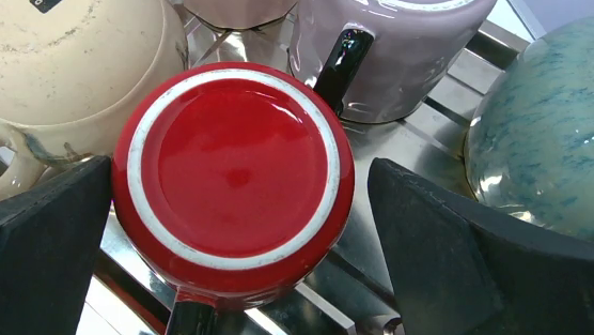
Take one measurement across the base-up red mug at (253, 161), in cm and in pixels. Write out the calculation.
Actual span ≈ 7.3 cm
Edges: (228, 63), (286, 290)
Span in the image = √((286 - 228)² + (290 - 63)²) = 234 px
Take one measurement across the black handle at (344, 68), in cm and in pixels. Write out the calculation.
Actual span ≈ 1.3 cm
Edges: (327, 60), (355, 73)
Span in the image = √((355 - 327)² + (73 - 60)²) = 31 px
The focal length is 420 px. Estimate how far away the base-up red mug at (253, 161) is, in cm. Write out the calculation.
Distance = focal length · actual span / span in the image = 420 · 7.3 / 234 = 13.1 cm
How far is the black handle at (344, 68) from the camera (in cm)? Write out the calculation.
Distance = focal length · actual span / span in the image = 420 · 1.3 / 31 = 17.6 cm
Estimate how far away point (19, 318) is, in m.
0.088
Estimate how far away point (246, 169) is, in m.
0.129
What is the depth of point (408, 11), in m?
0.165
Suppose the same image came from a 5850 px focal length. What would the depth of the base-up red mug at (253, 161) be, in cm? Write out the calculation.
Distance = focal length · actual span / span in the image = 5850 · 7.3 / 234 = 182.5 cm
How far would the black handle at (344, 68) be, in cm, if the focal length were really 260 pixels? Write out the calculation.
Distance = focal length · actual span / span in the image = 260 · 1.3 / 31 = 10.9 cm
